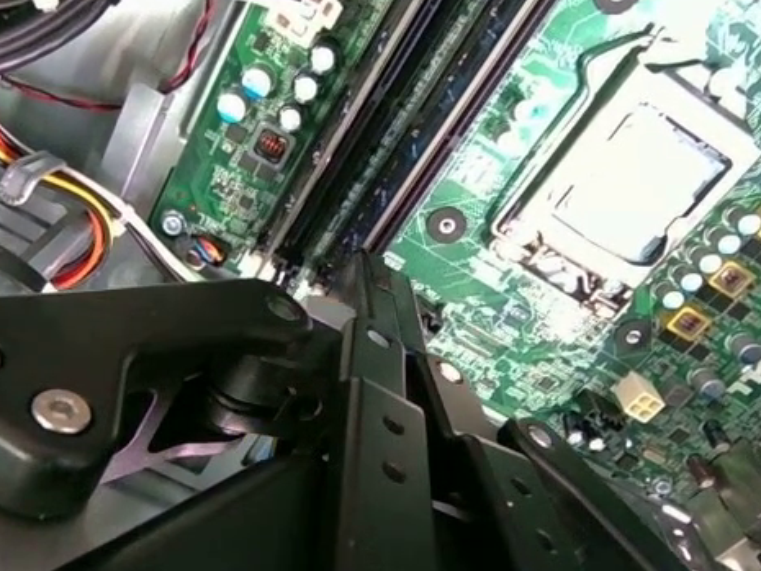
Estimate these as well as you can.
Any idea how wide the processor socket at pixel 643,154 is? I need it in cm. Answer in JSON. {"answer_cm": 5.2}
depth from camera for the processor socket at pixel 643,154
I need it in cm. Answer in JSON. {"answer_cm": 18.0}
